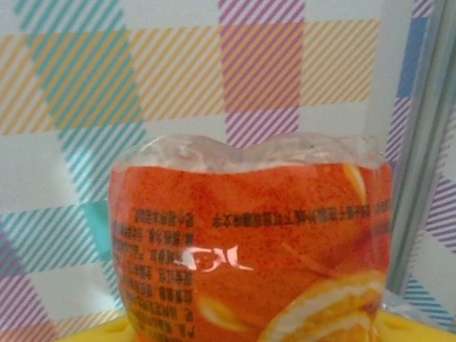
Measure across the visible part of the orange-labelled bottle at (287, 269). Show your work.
Physical span ≈ 5.4 cm
Edge pixels: (115, 269), (387, 269)
Span in the image = 387 - 115 = 272 px
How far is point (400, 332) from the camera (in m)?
0.075
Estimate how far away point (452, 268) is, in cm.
43.7
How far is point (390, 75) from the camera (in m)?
0.392
